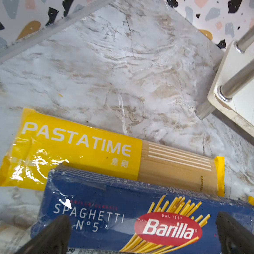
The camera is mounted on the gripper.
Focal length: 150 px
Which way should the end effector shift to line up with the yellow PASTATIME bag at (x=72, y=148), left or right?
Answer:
left
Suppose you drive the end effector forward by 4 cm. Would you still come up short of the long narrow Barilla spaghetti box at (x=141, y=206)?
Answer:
yes
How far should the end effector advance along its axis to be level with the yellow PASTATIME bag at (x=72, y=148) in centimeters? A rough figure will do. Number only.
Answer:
10
